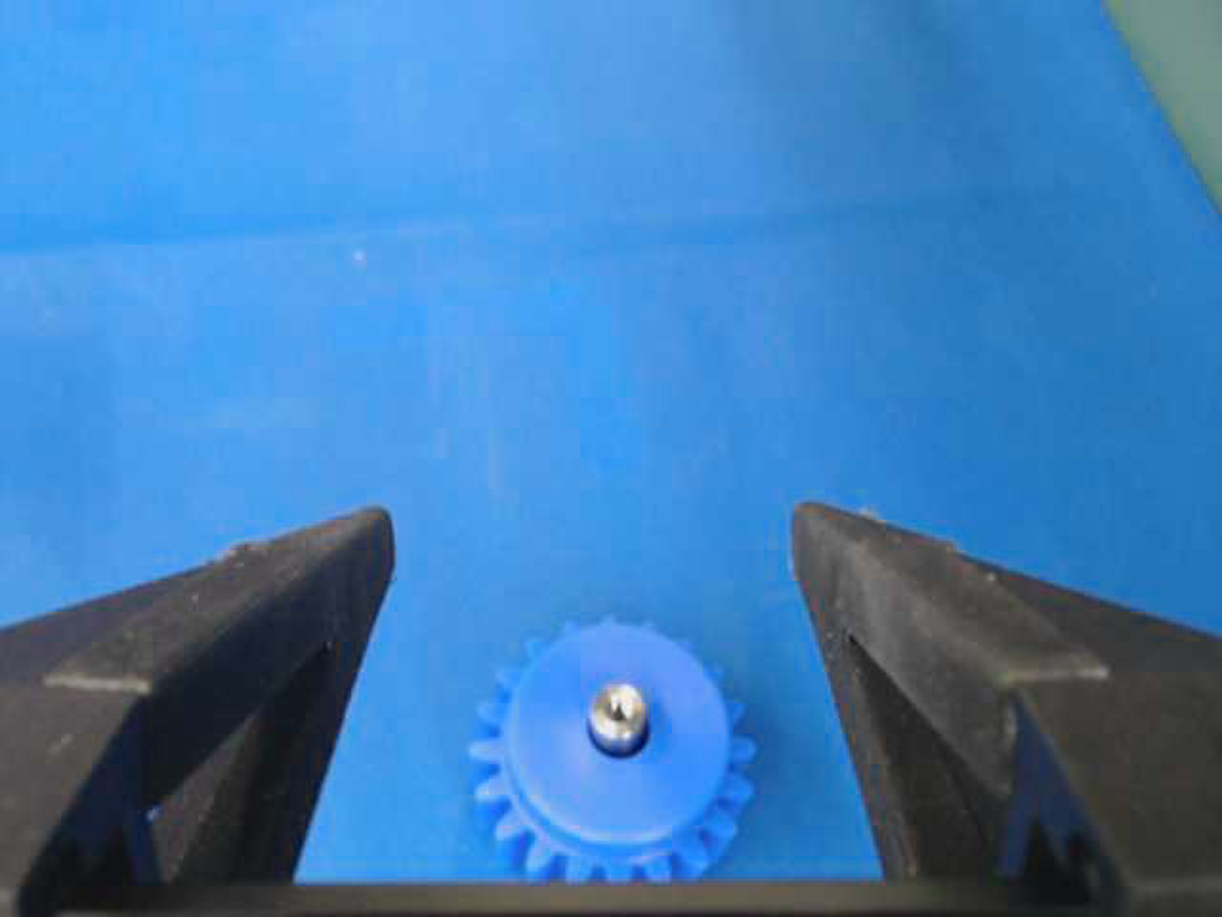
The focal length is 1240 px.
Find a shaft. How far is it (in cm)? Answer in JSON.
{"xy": [615, 717], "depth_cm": 25.8}
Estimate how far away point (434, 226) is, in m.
0.388
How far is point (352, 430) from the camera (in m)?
0.347
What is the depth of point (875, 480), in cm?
34.9
